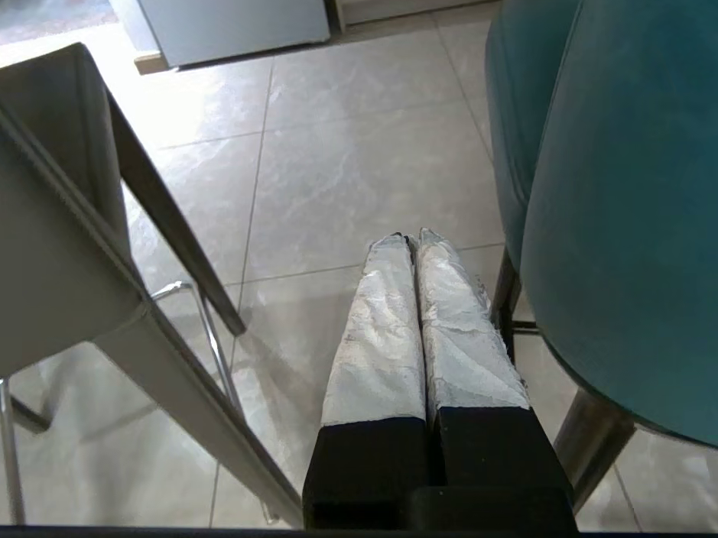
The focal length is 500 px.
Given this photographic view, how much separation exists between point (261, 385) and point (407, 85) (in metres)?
1.090

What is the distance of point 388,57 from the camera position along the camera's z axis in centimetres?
170.7

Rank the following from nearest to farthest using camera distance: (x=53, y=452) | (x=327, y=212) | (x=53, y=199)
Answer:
(x=53, y=199) → (x=53, y=452) → (x=327, y=212)

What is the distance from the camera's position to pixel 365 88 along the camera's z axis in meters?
1.593

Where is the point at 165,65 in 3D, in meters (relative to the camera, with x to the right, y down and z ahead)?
(-0.743, -0.783, 1.920)

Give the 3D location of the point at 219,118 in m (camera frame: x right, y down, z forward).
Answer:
(-0.441, -0.479, 1.587)

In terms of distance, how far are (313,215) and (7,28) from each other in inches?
90.38

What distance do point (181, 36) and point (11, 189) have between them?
72.44 inches

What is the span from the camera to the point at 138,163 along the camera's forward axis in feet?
2.266

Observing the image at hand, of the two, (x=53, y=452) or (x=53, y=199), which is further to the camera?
(x=53, y=452)

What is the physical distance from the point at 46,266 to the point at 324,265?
2.687ft

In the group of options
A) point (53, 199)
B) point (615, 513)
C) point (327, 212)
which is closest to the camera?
point (53, 199)

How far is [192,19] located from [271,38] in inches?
11.07

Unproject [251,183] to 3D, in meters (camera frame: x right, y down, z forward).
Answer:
(-0.286, -0.228, 1.337)

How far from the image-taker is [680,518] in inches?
26.49

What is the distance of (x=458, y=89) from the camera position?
152.0cm

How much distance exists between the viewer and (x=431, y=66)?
64.47 inches

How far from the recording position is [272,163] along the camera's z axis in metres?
1.390

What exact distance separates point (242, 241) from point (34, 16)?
7.431 feet

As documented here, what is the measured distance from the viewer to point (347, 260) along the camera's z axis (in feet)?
3.595

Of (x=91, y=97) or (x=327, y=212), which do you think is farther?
(x=327, y=212)

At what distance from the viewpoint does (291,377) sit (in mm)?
907

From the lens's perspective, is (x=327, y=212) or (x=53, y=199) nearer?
(x=53, y=199)
